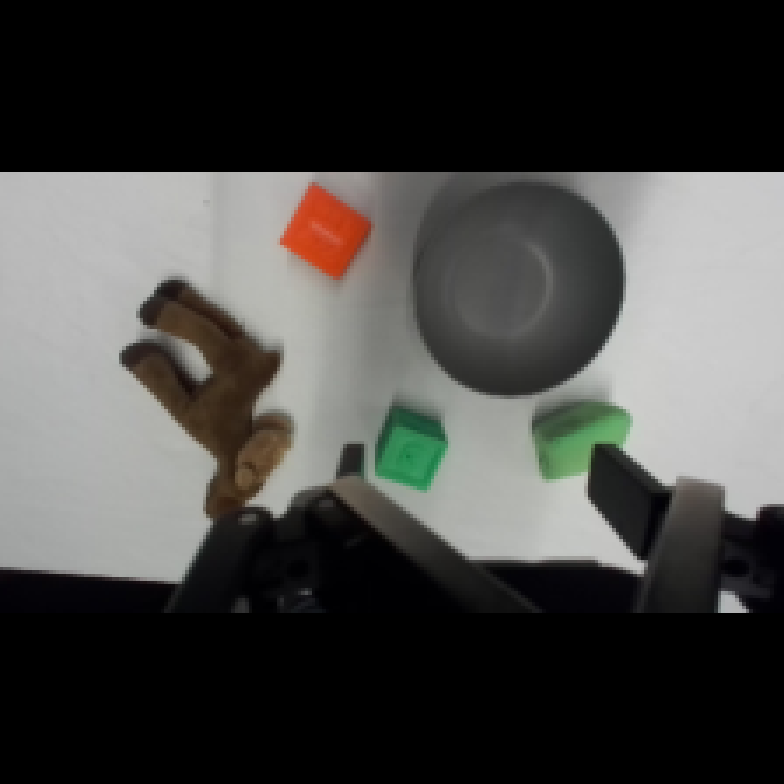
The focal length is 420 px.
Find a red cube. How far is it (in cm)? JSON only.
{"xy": [327, 229], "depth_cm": 34.4}
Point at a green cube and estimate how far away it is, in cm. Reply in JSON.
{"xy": [411, 446], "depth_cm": 40.5}
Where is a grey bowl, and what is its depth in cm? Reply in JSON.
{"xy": [519, 281], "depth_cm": 40.4}
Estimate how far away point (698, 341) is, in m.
0.433
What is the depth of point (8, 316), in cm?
40.8
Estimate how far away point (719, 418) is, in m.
0.460
